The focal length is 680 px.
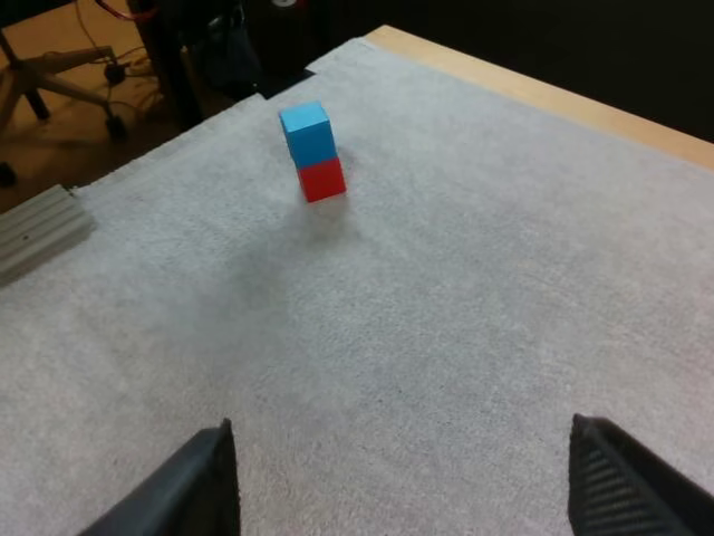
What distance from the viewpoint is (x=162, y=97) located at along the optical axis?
2.256 m

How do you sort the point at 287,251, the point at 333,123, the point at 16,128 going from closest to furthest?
the point at 287,251, the point at 333,123, the point at 16,128

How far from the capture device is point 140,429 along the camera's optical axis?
19.21 inches

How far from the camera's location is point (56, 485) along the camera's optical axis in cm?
46.5

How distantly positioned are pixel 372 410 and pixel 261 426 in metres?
0.078

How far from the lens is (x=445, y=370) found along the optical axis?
0.492 metres

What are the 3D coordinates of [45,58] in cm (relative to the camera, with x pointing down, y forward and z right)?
(-70.3, 218.8, -102.2)

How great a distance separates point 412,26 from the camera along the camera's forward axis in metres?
1.115

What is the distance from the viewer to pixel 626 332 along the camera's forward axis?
49.3 centimetres

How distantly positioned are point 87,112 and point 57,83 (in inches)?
5.18

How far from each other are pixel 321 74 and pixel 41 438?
1.677 feet

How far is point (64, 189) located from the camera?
0.701 meters

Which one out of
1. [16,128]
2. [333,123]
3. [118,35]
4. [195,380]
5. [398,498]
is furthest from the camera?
[118,35]

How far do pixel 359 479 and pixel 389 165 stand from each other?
0.332 meters

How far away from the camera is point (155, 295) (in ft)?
1.913

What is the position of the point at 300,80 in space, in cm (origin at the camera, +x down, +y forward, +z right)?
(-23.4, 80.6, -7.6)

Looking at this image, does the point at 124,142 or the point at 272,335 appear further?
the point at 124,142

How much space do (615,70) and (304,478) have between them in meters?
0.776

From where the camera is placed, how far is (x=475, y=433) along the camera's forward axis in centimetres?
45.3

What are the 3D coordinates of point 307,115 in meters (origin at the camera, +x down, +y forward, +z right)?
(-0.144, 0.602, -0.051)

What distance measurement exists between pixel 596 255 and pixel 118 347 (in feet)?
1.278

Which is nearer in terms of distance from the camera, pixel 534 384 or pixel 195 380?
pixel 534 384

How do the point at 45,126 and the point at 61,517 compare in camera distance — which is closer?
the point at 61,517
